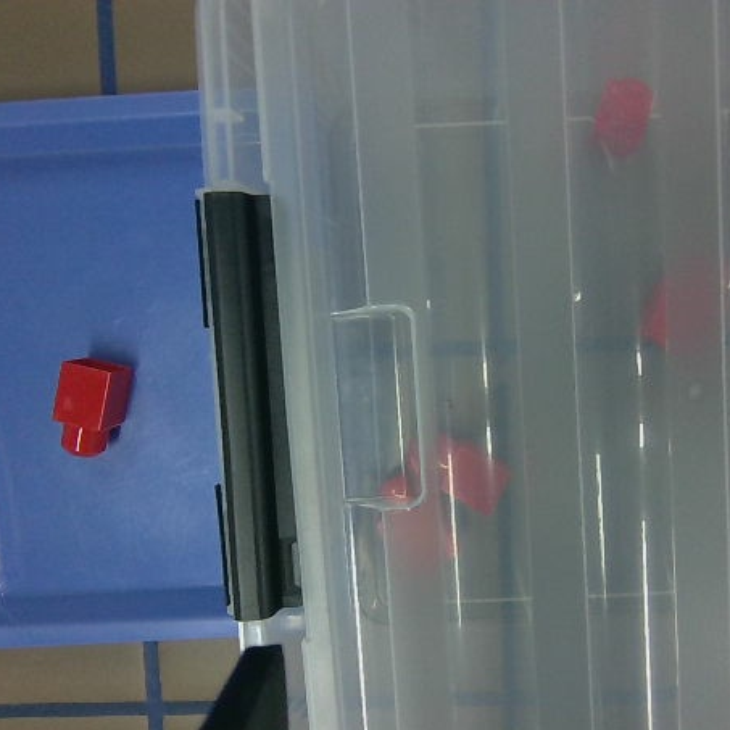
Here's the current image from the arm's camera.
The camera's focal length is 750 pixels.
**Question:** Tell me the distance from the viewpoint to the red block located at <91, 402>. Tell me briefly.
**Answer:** In this image, the depth of the red block located at <91, 402> is roughly 0.455 m.

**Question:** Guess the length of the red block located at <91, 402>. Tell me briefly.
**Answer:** The length of the red block located at <91, 402> is about 0.061 m.

